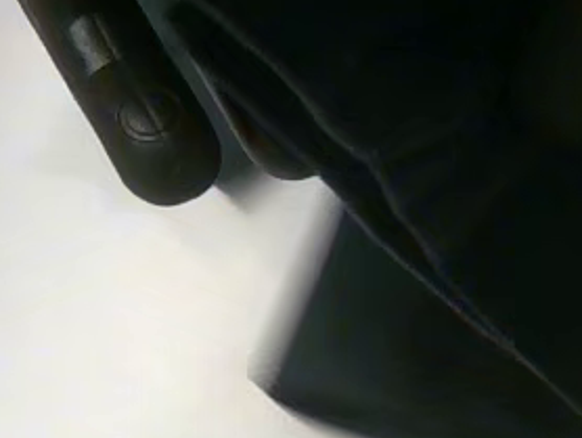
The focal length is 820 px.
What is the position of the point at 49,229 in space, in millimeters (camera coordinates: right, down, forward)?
(-117, 5, 416)

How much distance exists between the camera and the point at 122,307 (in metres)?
0.335

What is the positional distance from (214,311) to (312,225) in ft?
0.159

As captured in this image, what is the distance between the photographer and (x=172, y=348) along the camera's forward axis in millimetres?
299

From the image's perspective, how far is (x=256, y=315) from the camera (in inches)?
10.77

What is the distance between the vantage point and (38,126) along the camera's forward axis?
0.488 metres

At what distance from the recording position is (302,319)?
256mm

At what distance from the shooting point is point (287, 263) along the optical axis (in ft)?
0.896

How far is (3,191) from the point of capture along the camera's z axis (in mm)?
483

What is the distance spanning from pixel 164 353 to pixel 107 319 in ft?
0.154

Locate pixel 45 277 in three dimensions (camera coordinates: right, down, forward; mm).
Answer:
(-113, 27, 396)

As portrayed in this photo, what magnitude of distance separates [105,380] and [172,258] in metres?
0.051

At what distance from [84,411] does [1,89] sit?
31.8cm

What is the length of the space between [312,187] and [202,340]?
2.55 inches

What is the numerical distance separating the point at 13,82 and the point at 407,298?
40.9 cm

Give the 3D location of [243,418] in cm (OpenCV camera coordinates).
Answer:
(-1.4, 6.1, 25.7)

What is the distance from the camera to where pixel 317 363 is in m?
0.243

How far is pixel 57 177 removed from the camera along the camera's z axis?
1.431 ft
